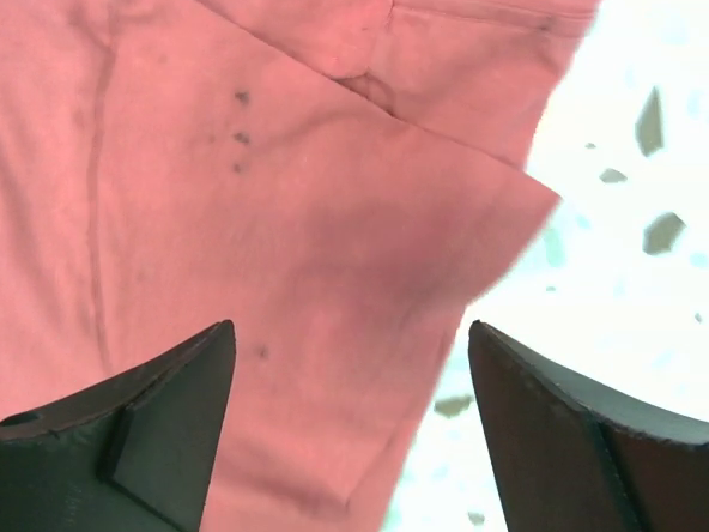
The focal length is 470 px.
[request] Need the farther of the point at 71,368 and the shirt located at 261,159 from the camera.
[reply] the point at 71,368
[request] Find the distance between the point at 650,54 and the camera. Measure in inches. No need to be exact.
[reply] 7 in
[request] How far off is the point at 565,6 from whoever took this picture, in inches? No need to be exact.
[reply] 7 in
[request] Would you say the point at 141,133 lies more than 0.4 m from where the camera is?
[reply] no
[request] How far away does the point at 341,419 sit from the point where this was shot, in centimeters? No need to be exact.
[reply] 23 cm
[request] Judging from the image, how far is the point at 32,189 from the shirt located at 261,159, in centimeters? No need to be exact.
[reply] 10 cm
